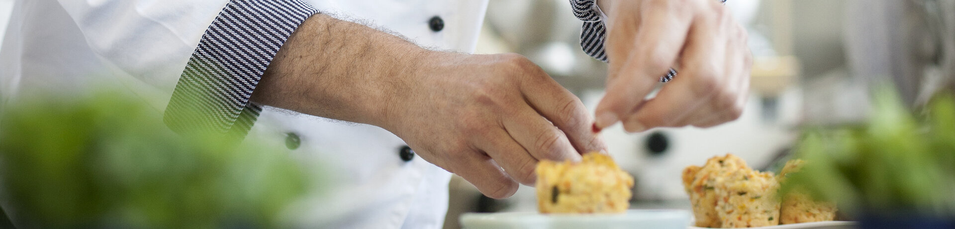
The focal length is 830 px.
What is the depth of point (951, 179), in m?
0.490
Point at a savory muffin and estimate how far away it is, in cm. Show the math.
Location: (583, 186)
Endpoints: (535, 185), (632, 186)
Size in the image = sqrt((632 - 535)^2 + (186 - 185)^2) = 97 px
True size ≈ 6.2 cm
Distance = focal length * true size / size in the image = 830 * 6.2 / 97 = 53.1 cm
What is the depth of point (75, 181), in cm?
37.7
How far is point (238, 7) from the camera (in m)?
0.750
